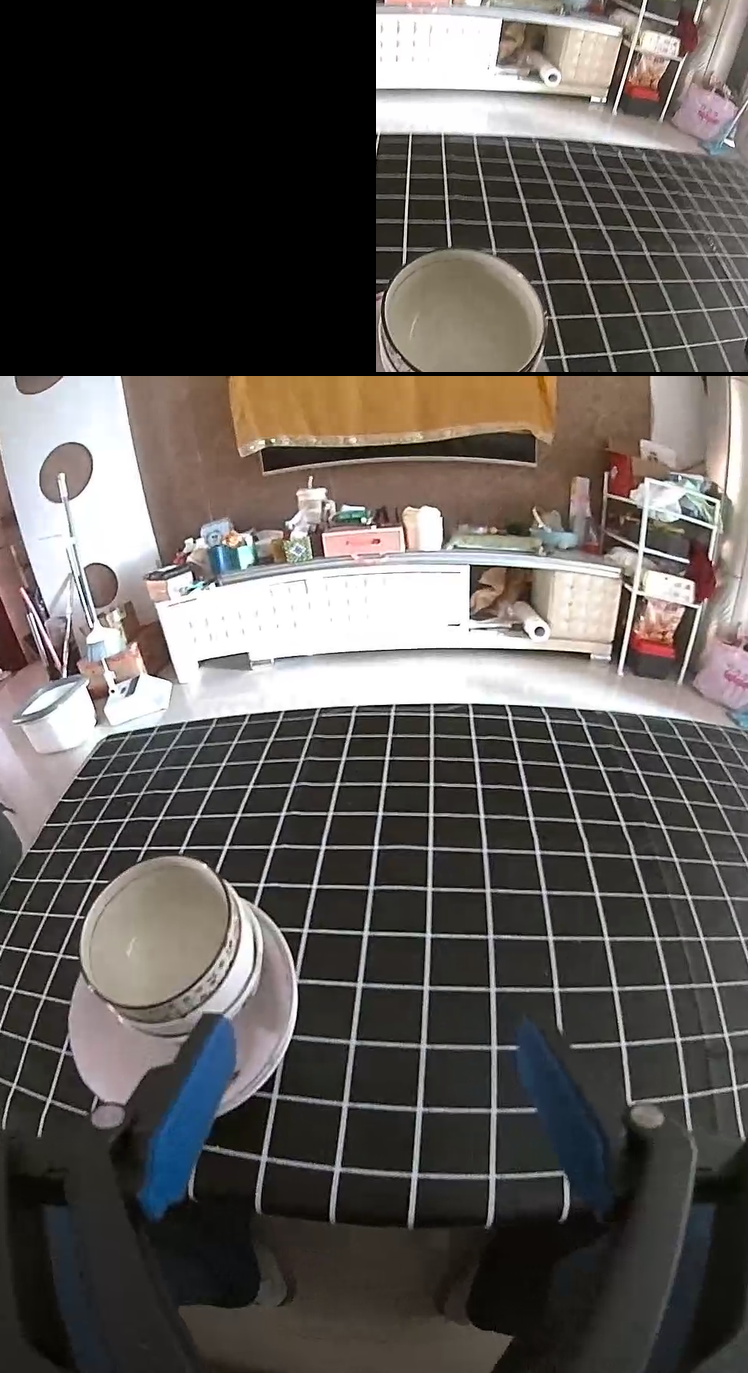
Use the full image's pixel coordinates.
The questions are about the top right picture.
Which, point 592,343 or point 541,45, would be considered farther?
point 541,45

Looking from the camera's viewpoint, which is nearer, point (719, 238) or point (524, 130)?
point (719, 238)

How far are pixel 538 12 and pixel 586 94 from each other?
514 mm

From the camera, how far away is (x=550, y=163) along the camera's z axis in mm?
638

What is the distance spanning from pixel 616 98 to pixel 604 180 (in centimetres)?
149.0

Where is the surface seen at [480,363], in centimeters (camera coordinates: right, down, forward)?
(-4.6, 10.5, 22.0)

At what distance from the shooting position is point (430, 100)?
1.703m

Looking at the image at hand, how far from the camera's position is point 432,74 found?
1696mm

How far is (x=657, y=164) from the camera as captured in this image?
29.24 inches

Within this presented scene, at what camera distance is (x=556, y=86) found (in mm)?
1974

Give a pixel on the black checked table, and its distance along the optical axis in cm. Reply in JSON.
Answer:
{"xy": [586, 228], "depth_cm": 53.2}

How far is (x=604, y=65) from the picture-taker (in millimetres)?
1985

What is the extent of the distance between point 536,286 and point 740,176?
602 mm

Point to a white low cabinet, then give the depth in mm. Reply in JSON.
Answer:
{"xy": [387, 46], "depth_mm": 1540}

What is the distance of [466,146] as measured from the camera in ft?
2.027

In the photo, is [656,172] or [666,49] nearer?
[656,172]

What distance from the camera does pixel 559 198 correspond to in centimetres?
57.0

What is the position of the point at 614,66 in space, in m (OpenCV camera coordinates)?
(0.284, -0.610, 2.008)

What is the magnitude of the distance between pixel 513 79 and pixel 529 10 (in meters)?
0.346
